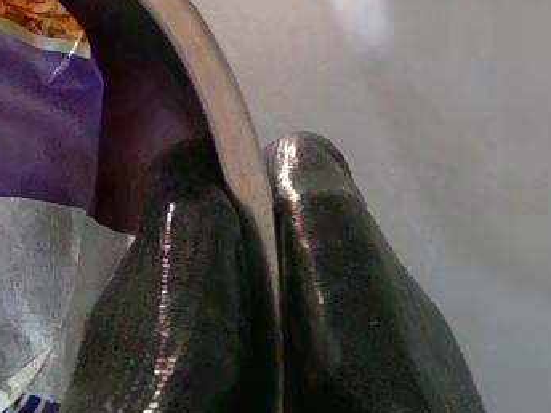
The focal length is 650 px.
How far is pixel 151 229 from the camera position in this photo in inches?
2.74

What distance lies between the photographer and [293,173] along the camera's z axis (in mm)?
76

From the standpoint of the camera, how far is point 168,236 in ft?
0.222

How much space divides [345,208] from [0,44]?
0.073 m

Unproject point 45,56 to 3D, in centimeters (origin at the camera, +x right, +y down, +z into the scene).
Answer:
(-4.1, -2.7, 11.0)

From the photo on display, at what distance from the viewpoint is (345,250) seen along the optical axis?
0.220 ft

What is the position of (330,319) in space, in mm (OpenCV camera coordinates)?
(5, 10, 62)

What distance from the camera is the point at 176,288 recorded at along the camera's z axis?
0.063 meters

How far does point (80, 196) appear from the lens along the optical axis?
4.11 inches

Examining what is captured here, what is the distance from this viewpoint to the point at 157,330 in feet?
0.194

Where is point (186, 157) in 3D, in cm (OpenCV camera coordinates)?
(-1.1, -0.6, 7.9)

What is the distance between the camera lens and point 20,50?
10.8 cm

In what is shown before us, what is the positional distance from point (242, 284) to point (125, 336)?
0.014 m

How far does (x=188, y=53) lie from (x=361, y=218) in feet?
0.115

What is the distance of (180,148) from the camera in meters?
0.082
